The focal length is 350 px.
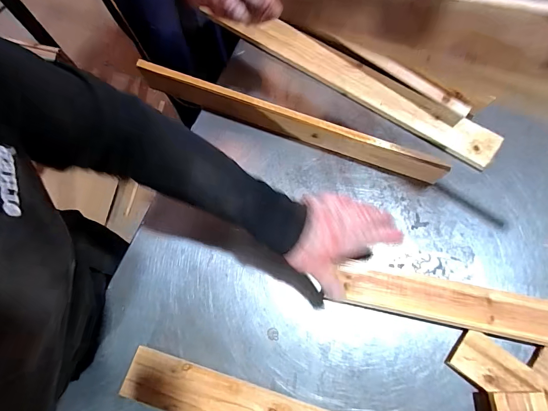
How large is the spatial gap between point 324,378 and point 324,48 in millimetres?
519

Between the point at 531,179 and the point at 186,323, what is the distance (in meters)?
0.561

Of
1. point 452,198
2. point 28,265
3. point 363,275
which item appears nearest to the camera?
point 28,265

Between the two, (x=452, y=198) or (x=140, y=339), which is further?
(x=452, y=198)

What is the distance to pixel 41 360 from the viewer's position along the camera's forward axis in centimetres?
21.4

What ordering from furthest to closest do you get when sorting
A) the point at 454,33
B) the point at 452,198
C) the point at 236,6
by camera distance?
the point at 452,198 > the point at 236,6 > the point at 454,33

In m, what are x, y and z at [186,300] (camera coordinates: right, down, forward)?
(-0.126, 0.137, 0.504)

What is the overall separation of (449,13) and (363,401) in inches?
17.90

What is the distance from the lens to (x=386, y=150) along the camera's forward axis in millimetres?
503

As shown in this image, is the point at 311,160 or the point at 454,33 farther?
the point at 311,160

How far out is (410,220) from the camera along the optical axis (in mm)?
526

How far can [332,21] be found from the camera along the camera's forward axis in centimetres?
40.3

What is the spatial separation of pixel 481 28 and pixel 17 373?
43.5 centimetres

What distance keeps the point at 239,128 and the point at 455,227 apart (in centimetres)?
37.2

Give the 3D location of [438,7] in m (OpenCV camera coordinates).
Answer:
(0.149, -0.180, 0.316)

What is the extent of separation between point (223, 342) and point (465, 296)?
1.107 feet

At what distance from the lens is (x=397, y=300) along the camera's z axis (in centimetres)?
46.9

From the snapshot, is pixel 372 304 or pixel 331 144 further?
pixel 331 144

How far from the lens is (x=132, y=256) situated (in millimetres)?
510

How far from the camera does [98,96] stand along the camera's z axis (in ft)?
0.981

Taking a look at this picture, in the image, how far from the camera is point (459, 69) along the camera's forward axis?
0.361m

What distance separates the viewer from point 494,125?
56.4 centimetres

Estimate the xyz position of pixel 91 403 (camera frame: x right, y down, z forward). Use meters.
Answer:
(-0.245, 0.264, 0.467)
